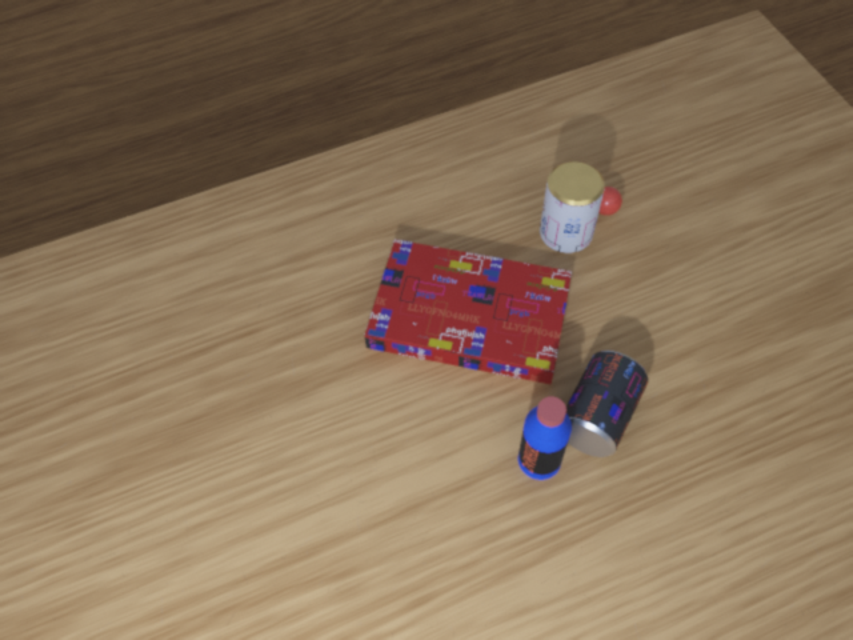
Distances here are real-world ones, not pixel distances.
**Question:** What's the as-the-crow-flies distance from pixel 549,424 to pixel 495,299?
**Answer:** Roughly 244 mm.

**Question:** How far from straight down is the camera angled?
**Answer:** Roughly 32°.

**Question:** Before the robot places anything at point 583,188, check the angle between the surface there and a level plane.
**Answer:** Roughly 0°.

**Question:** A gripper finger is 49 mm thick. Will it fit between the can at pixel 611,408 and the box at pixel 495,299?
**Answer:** No.

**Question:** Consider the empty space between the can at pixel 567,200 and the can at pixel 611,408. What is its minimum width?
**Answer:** Roughly 182 mm.

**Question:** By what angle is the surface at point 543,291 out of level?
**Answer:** Roughly 0°.

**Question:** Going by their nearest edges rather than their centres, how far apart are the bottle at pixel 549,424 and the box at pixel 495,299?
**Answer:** Roughly 76 mm.

